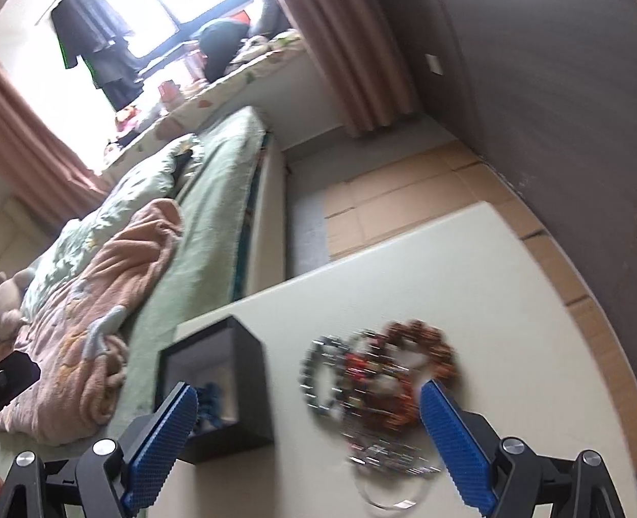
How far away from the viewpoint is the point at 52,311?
2.375ft

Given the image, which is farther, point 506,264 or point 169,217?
point 169,217

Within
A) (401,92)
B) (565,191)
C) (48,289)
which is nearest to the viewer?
(565,191)

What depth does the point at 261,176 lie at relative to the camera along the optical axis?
1173 mm

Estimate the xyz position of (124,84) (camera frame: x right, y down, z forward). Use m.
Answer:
(-1.347, -1.301, 1.672)

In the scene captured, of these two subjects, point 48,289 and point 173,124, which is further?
point 173,124

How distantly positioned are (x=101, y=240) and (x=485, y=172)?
136.9cm

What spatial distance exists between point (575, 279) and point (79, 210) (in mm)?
2632

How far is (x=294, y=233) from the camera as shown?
1294mm

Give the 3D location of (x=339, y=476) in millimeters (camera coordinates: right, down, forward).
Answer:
(18, 165, 197)

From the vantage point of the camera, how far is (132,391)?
372 millimetres

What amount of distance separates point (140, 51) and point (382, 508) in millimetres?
3085

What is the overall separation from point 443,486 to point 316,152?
1.803 m

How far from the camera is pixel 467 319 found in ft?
0.797

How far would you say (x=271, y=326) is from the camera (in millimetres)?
342

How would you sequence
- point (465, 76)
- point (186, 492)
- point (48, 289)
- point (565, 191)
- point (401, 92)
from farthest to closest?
point (401, 92) → point (48, 289) → point (465, 76) → point (565, 191) → point (186, 492)

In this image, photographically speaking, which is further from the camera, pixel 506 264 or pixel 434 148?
pixel 434 148

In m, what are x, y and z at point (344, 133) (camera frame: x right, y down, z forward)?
(0.154, -0.727, 1.714)

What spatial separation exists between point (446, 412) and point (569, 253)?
86.4cm

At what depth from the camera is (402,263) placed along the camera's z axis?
1.053ft

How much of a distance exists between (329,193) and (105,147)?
1.865 m

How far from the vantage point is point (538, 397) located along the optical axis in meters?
0.169

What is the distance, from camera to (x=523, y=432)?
0.158 m
